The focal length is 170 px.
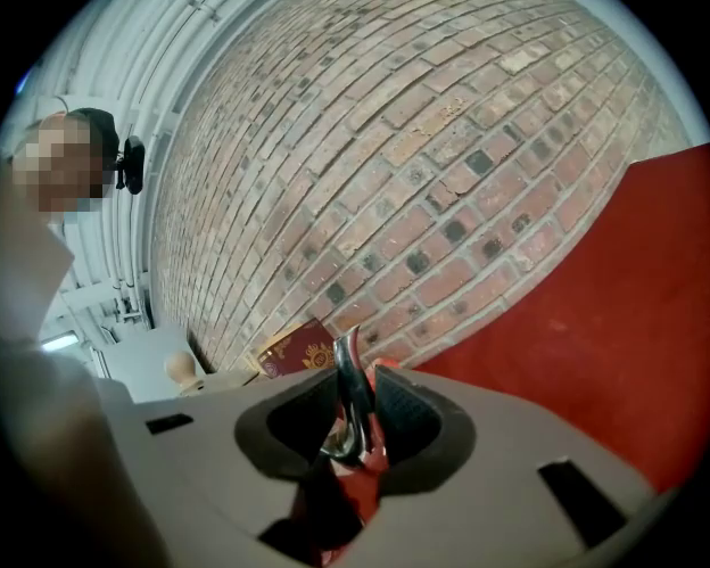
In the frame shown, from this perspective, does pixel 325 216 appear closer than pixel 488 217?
No

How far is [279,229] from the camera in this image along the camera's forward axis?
0.394 meters

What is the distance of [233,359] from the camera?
0.641m

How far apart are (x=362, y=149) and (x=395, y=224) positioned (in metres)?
0.166

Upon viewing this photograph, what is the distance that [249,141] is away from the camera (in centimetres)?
37.5

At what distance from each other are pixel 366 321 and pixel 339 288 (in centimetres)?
9.2

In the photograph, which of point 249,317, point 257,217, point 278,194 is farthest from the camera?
point 249,317

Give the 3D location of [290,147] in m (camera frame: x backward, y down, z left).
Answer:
(-0.336, -0.328, 0.155)

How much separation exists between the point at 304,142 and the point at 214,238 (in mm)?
461

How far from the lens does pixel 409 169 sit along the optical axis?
26.7 cm

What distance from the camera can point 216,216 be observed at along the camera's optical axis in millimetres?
485

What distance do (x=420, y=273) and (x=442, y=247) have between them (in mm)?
60

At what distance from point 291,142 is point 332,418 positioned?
0.508m

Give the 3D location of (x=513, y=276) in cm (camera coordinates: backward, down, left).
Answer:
(-23.9, -1.4, -27.9)

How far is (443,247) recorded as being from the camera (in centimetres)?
27.7

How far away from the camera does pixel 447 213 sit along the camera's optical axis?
10.31 inches

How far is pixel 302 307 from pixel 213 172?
60.8 cm

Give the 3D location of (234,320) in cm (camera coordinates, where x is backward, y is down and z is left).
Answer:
(-55.7, 13.5, 44.4)

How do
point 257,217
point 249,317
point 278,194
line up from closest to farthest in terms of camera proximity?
1. point 278,194
2. point 257,217
3. point 249,317

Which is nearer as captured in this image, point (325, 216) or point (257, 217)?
point (325, 216)

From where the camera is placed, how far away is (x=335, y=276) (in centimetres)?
36.5

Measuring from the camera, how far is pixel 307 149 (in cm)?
32.3

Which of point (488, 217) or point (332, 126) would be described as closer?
point (488, 217)
